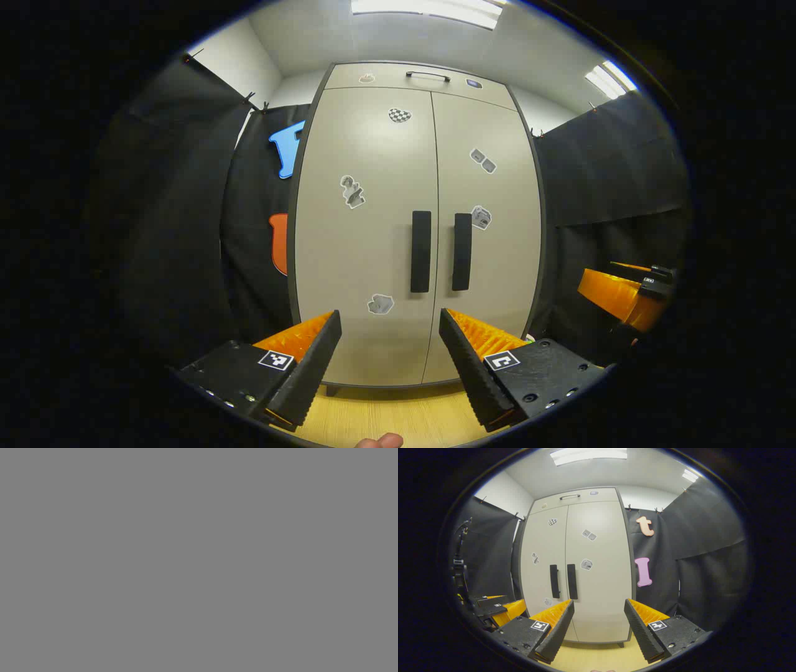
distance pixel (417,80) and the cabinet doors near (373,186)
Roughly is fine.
Looks like 335 mm.

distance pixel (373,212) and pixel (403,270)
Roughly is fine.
Looks like 118 mm.

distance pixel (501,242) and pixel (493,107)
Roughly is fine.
Looks like 372 mm.

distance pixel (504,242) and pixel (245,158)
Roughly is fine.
Looks like 1008 mm.

